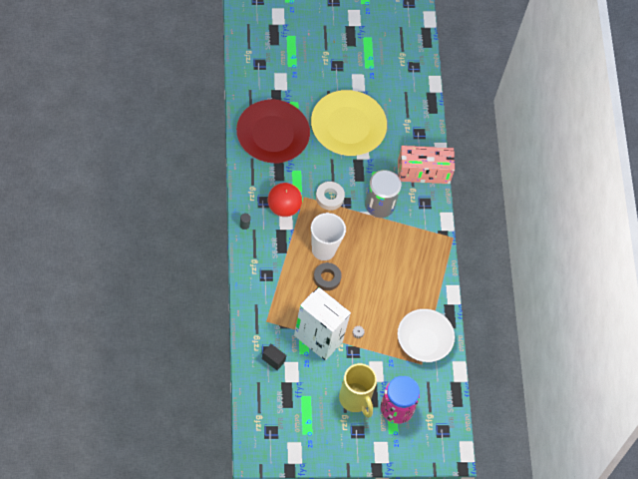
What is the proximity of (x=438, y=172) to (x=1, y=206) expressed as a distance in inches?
50.89

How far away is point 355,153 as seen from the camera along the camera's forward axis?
4.124 metres

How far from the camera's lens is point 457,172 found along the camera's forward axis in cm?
484.2

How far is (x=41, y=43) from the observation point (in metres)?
4.904

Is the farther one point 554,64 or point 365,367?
point 554,64

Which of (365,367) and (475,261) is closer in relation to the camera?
(365,367)

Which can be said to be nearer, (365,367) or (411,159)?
(365,367)

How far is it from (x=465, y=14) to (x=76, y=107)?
1195 mm

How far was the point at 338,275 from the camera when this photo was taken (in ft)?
13.006

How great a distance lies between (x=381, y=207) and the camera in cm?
401.3

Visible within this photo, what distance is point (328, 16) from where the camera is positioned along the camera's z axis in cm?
431.6

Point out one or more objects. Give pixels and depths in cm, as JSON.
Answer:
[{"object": "plate", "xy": [349, 123], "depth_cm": 417.3}]

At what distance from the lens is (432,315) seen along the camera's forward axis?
12.885 feet

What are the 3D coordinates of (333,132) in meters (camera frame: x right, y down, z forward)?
(0.035, -0.262, 4.157)

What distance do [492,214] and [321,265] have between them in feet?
3.154

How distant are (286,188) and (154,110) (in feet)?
3.161

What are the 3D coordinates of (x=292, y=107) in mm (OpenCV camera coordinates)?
(-65, -323, 4164)

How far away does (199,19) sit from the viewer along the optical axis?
196.60 inches
